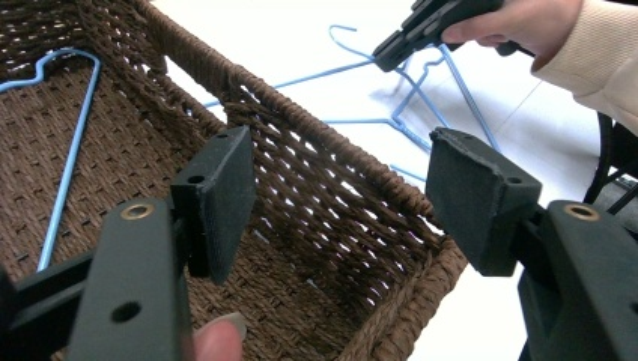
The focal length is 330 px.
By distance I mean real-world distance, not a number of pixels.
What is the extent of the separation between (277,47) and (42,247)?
323 mm

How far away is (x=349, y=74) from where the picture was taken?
0.402m

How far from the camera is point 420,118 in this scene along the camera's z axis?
0.368 m

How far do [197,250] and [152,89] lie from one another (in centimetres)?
21.3

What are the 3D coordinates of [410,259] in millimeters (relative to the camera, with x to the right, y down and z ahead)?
(42, 36, 146)

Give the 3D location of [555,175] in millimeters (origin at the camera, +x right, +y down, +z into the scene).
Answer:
(255, -5, 345)

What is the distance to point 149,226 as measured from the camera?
68 millimetres

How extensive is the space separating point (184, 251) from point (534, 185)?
8.3 centimetres

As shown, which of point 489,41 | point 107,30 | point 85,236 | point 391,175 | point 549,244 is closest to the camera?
point 549,244

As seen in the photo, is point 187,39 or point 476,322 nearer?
point 187,39

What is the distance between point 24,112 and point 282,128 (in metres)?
0.247

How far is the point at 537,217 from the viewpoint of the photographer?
0.259 ft

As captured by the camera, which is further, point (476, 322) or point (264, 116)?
point (476, 322)

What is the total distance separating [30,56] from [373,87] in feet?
1.126

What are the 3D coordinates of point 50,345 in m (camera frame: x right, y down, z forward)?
(-0.051, 0.032, 0.062)

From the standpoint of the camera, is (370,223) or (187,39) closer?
(370,223)

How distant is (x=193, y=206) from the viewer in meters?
0.076

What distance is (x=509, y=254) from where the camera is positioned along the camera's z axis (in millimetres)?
82

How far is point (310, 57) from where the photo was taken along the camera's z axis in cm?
41.2

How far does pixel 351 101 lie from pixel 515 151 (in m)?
0.191

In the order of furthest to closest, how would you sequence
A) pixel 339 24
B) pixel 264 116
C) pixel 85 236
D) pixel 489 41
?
pixel 339 24 → pixel 489 41 → pixel 85 236 → pixel 264 116

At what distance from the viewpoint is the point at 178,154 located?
27.0cm

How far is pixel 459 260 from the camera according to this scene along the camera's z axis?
0.376 ft
